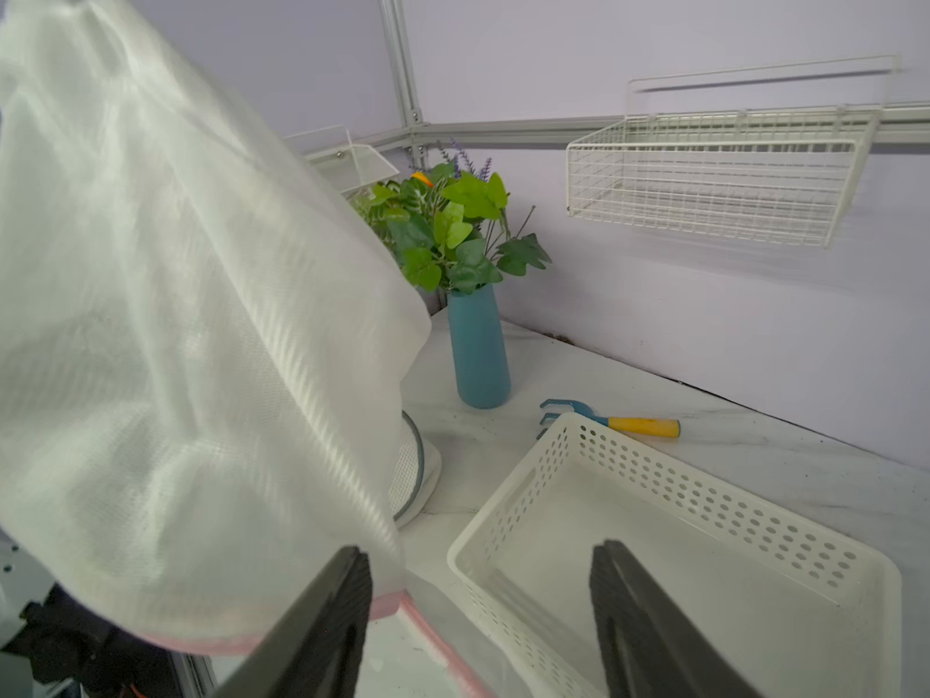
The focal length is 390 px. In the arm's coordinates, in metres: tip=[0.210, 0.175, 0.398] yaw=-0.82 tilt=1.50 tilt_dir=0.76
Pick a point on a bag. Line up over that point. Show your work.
Bag: at (165, 332)
Spot straight below the gripper: below the image
Offset right in the image ≈ -0.094 m
Offset up in the image ≈ 0.051 m
Image right, in the arm's axes = (cos(yaw), sin(yaw)) = (cos(-0.82), sin(-0.82)) = (0.682, -0.731)
Image up, in the arm's axes = (-sin(yaw), cos(yaw)) = (0.731, 0.682)
Move = offset right * image right + offset up * image up = -0.094 * (0.682, -0.731) + 0.051 * (0.731, 0.682) = (-0.027, 0.103) m
Goal = tip + move = (0.210, 0.175) + (-0.027, 0.103) = (0.183, 0.278) m
Length of the move = sqrt((-0.027)^2 + 0.103^2) = 0.106 m
Lined up before the move (within 0.02 m)? 0.106 >= 0.02, so no
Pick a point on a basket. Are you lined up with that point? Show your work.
Basket: at (708, 484)
Spot straight below the gripper: below the image
Offset right in the image ≈ 0.225 m
Offset up in the image ≈ 0.250 m
Image right, in the arm's axes = (cos(yaw), sin(yaw)) = (cos(-0.82), sin(-0.82)) = (0.682, -0.731)
Image up, in the arm's axes = (-sin(yaw), cos(yaw)) = (0.731, 0.682)
Move = offset right * image right + offset up * image up = 0.225 * (0.682, -0.731) + 0.250 * (0.731, 0.682) = (0.336, 0.006) m
Goal = tip + move = (0.210, 0.175) + (0.336, 0.006) = (0.546, 0.181) m
Length of the move = sqrt(0.336^2 + 0.006^2) = 0.336 m
Lined up (within 0.02 m)? 0.336 >= 0.02, so no
